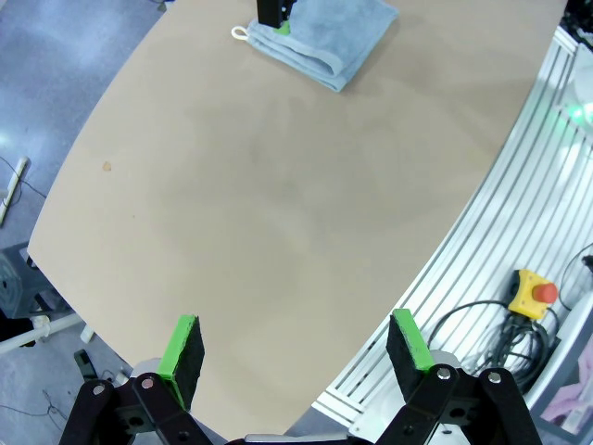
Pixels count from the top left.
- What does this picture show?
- It shows a tan tabletop with a folded blue cloth on it, seen from above between black gripper fingers with green pads.
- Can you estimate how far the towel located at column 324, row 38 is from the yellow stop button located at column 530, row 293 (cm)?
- around 56.5 centimeters
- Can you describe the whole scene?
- A camera looks down on a mostly bare tan table, with a folded light blue cloth near the top and black and green gripper fingers at the bottom. To the right is a ridged metal surface holding a yellow box with a red button and some black cables. A grey floor with a few cables and other items is visible on the left.
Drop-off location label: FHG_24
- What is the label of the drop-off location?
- The drop-off location label is FHG_24.
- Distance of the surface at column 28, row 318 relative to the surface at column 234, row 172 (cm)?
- around 162.6 centimeters
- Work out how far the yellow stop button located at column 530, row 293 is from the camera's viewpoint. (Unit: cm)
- around 50.3 centimeters
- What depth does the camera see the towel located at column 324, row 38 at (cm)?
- around 45.7 centimeters
